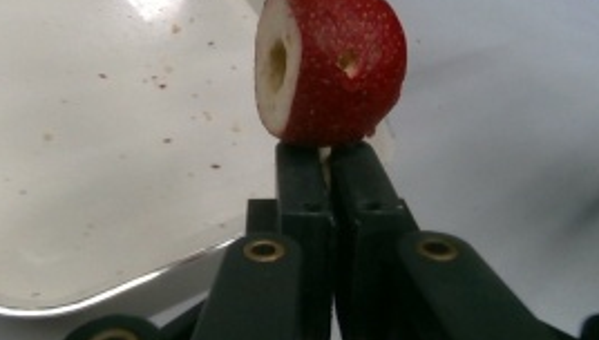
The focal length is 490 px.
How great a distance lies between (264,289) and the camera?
0.208ft

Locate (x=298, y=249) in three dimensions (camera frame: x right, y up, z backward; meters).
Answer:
(0.000, -0.012, -0.072)

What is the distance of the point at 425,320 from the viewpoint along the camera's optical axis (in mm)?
62

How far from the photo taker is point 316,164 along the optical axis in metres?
0.09

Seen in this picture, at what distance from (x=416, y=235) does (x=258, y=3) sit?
0.17 m

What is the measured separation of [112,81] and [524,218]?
0.18 meters

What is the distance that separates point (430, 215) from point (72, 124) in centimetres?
13.5

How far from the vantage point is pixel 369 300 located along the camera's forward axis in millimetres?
78

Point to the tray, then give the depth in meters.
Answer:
(52,112), 0.150 meters

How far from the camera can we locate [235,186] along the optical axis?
0.16 m

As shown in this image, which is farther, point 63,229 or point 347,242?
point 63,229

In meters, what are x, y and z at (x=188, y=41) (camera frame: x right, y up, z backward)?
(-0.045, 0.052, -0.191)

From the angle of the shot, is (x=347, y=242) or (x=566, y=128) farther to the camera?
(x=566, y=128)

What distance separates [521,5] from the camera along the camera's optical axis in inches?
13.34

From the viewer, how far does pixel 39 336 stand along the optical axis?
119 millimetres

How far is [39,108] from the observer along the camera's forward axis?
149mm

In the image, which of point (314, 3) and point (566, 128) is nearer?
point (314, 3)
